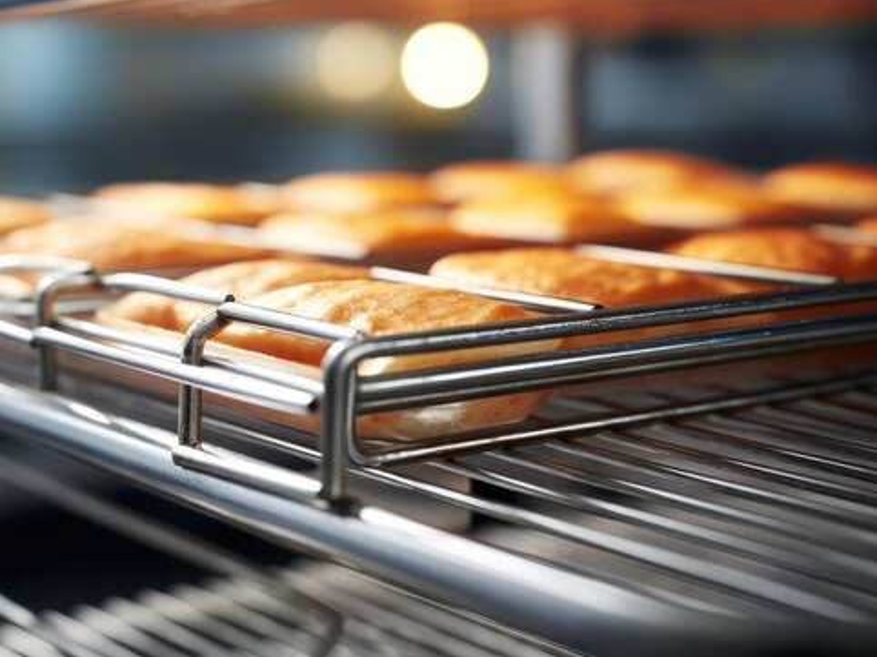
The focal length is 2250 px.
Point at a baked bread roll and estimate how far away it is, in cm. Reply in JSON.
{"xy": [388, 321], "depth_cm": 72.0}
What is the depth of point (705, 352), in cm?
68.5
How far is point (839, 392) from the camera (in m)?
0.77
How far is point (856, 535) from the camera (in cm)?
65.1
